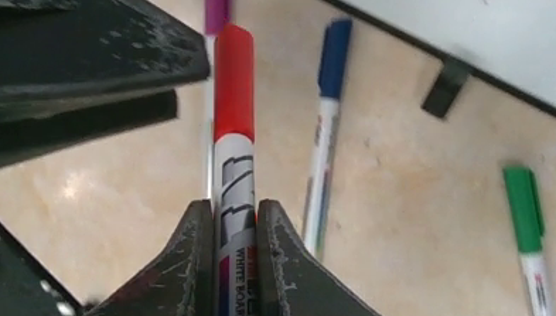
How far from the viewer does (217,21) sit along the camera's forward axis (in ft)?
1.07

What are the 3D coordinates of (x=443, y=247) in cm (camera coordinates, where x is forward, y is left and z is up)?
(31.0, -8.2, -4.4)

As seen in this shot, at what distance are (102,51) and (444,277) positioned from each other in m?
0.23

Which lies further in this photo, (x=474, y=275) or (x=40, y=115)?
(x=474, y=275)

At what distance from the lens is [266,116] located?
33.0 centimetres

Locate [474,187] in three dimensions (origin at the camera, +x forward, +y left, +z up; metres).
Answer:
(0.306, -0.097, -0.014)

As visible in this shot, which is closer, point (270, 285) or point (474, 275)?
point (270, 285)

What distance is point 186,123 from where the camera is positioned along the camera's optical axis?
341 mm

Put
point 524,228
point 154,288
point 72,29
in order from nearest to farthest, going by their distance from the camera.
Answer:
point 154,288, point 72,29, point 524,228

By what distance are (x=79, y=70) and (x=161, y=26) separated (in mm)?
24

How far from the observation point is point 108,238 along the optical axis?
1.160ft

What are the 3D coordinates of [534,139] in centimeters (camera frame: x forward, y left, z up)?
(29.9, -12.3, 0.9)

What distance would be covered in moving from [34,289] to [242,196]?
0.28 metres

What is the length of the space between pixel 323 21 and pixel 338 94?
40mm

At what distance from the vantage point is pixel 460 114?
0.31 metres

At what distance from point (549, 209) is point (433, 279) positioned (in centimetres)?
6.5

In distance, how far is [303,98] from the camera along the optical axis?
0.33m

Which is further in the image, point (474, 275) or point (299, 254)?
point (474, 275)

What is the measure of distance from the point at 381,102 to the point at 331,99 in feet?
0.08

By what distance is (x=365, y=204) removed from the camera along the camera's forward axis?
319mm

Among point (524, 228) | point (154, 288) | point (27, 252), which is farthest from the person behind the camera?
point (27, 252)

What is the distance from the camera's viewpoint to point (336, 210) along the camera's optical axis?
0.32 metres

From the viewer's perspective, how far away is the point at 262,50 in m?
0.33
